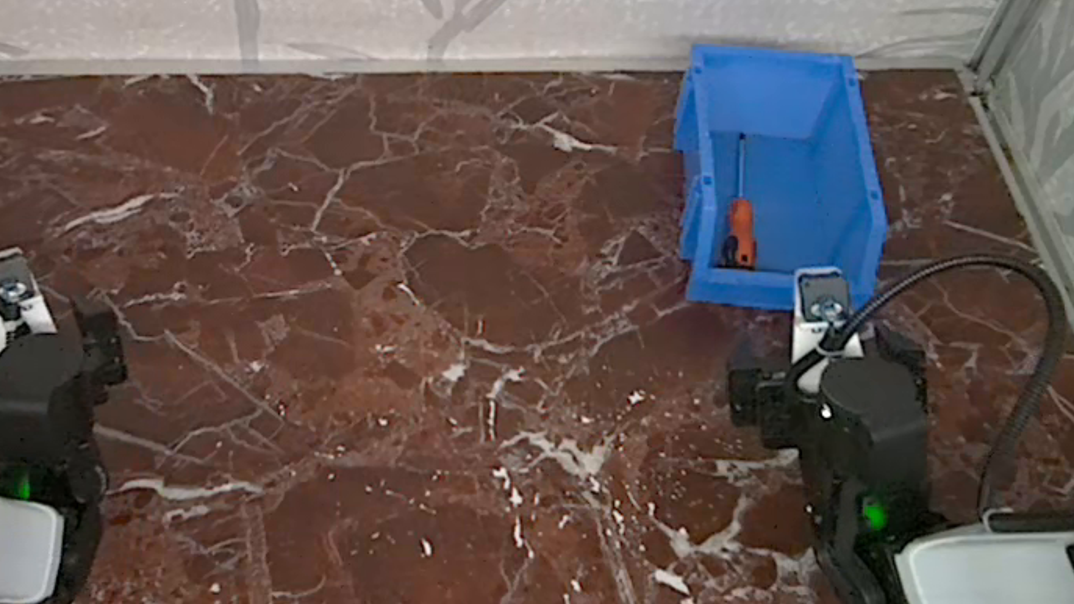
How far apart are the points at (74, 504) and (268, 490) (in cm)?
21.8
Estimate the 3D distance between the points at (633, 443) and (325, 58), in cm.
54.0
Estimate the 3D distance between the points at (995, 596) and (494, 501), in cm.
40.2
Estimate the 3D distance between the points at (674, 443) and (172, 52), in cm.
67.2
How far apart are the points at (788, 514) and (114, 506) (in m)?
0.543
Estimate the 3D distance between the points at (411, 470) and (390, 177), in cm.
31.7
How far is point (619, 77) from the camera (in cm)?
123.9
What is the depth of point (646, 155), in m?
1.168
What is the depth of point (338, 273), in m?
1.070
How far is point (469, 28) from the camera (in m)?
1.248
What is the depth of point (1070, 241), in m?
1.151
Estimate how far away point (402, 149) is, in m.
1.172
